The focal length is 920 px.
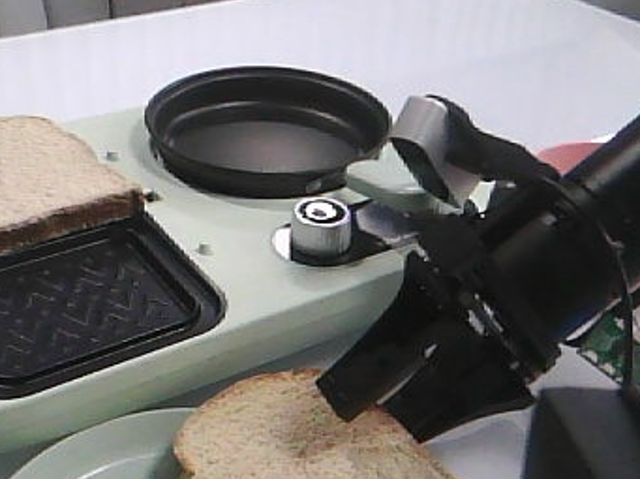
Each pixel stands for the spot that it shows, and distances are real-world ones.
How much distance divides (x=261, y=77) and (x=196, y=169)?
5.77 inches

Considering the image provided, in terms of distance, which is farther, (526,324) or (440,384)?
(440,384)

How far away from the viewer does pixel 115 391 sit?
42.3 centimetres

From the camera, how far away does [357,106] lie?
0.646 metres

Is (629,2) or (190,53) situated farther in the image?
(629,2)

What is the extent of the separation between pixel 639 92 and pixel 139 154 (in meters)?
0.503

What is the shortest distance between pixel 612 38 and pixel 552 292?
676 mm

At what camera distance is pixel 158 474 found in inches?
17.08

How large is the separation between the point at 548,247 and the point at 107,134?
1.087 feet

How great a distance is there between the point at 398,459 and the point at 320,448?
0.115 ft

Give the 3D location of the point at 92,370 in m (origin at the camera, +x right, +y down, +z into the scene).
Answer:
(-0.103, 0.060, 0.413)

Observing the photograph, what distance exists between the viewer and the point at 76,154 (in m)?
0.552

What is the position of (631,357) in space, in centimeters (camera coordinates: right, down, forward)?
(12.9, 4.9, 40.3)

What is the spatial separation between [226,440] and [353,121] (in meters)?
0.290

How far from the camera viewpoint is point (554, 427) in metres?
0.101

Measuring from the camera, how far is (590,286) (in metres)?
0.394

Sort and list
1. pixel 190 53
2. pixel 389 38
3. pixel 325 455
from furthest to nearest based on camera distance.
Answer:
pixel 389 38, pixel 190 53, pixel 325 455

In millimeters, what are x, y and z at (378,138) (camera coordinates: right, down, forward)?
(38, -66, 606)

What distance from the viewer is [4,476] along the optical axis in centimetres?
42.9

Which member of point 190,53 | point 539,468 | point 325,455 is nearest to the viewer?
point 539,468

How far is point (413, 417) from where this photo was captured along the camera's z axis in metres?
0.427

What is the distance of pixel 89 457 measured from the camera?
1.394 feet
